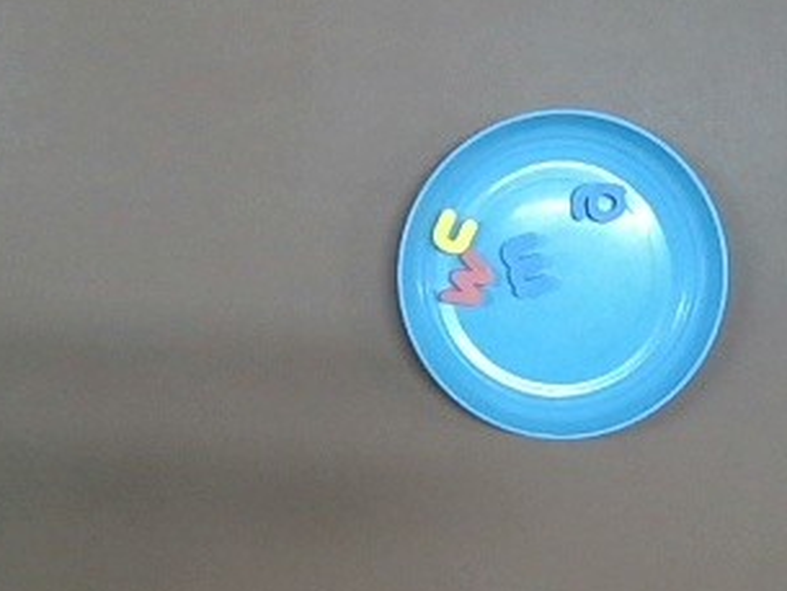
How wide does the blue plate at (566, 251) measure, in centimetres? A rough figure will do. 20 centimetres
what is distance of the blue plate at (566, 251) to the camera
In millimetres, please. 614 millimetres
